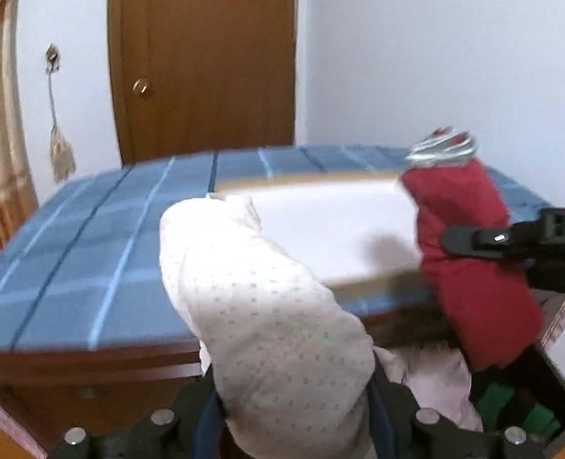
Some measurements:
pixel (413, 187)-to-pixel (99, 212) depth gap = 29 centimeters
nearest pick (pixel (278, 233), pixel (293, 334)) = pixel (293, 334)
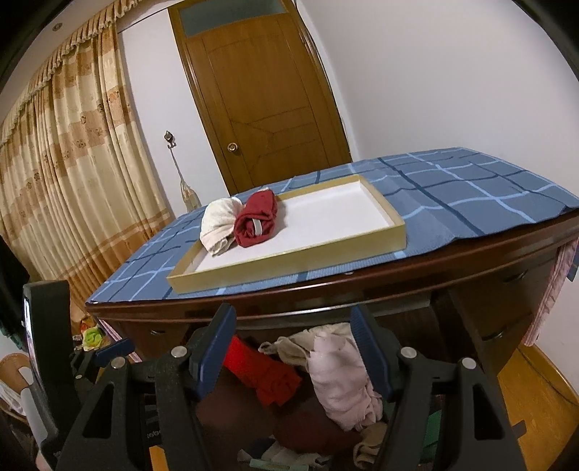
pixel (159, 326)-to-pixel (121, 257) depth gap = 88 centimeters
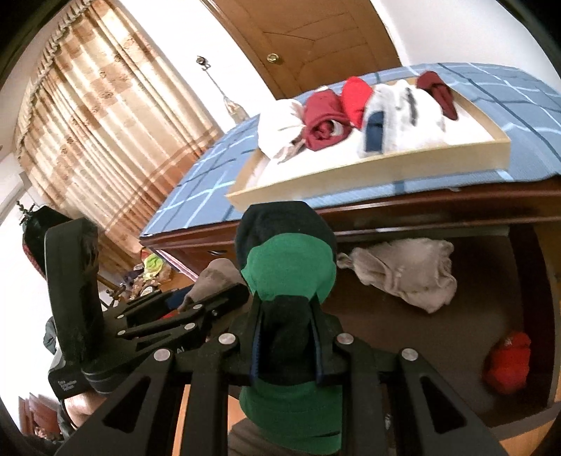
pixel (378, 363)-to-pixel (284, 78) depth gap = 100 centimeters
